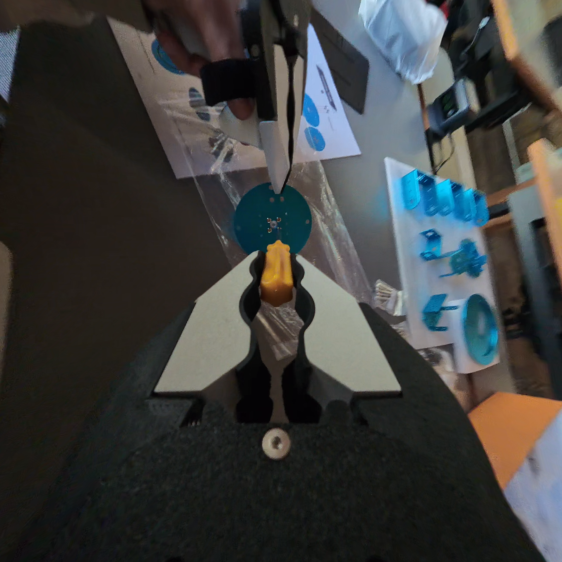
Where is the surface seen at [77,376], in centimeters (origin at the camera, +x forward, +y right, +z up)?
(16.7, -14.4, -6.8)

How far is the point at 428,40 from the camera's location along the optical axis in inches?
16.63

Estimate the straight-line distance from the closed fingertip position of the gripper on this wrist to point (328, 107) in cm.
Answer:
32.1

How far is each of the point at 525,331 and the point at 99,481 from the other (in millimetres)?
2193

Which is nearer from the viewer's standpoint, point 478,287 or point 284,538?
point 284,538

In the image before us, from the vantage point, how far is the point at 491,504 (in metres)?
0.045

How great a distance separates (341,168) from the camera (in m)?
0.342

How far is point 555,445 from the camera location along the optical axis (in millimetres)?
368

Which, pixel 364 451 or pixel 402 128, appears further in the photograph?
pixel 402 128

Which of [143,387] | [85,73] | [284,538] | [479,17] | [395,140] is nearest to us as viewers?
[284,538]

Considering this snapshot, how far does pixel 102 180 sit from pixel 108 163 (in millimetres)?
17

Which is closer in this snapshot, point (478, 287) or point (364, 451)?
point (364, 451)

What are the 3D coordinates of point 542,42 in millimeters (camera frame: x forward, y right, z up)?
(1299, 1439, 1311)

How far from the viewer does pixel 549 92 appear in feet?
3.782

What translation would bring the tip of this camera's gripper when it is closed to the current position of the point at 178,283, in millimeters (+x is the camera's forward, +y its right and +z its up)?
(58, -91, -17)

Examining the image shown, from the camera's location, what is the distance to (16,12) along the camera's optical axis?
16.3cm

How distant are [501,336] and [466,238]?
0.220 meters

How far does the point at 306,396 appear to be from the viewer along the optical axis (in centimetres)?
24.3

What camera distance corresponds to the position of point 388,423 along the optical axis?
5.6 cm

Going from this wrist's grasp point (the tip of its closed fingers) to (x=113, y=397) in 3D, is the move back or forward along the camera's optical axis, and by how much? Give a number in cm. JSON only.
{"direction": "back", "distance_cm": 9.0}

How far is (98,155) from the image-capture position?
0.653ft

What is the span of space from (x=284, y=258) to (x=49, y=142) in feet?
0.700

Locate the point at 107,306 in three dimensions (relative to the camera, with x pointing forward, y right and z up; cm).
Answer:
(18.3, -13.5, -1.9)

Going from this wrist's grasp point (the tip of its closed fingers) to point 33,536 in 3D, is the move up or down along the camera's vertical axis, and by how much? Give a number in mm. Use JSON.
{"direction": "down", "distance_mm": 60}

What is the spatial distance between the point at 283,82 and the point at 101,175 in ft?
0.538

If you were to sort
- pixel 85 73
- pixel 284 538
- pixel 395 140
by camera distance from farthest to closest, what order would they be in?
pixel 395 140
pixel 85 73
pixel 284 538

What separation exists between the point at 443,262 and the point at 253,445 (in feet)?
1.579
